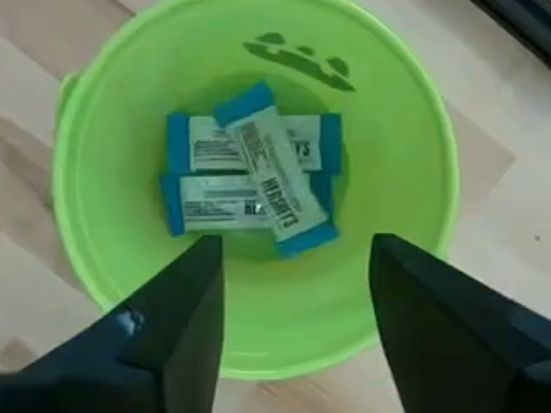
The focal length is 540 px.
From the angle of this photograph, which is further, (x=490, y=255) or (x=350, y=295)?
(x=490, y=255)

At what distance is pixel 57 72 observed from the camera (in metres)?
0.299

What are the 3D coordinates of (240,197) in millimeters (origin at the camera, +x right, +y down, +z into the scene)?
(-19, -5, 297)

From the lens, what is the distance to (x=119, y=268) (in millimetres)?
220

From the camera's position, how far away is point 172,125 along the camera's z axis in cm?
29.3

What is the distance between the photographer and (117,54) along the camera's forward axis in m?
0.192

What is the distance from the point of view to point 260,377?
7.93 inches

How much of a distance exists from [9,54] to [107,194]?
0.415ft

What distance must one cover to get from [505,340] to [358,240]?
19.1 centimetres

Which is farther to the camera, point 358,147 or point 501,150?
point 501,150

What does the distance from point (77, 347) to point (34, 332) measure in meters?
0.282

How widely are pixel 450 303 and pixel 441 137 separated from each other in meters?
0.132

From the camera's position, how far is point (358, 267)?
0.242 meters

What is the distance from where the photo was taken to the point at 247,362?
20.5cm

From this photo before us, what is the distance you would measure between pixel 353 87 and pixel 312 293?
0.318ft

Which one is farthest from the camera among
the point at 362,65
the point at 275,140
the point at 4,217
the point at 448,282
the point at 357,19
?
the point at 4,217

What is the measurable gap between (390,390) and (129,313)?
0.935 ft

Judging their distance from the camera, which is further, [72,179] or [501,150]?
[501,150]

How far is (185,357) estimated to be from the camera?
0.223ft

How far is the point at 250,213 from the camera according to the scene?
0.981ft

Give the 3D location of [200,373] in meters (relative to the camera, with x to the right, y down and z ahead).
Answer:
(-0.011, 0.024, 0.080)

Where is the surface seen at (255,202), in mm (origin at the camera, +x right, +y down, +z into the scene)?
(-11, -3, 298)

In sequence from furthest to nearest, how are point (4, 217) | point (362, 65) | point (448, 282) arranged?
point (4, 217), point (362, 65), point (448, 282)
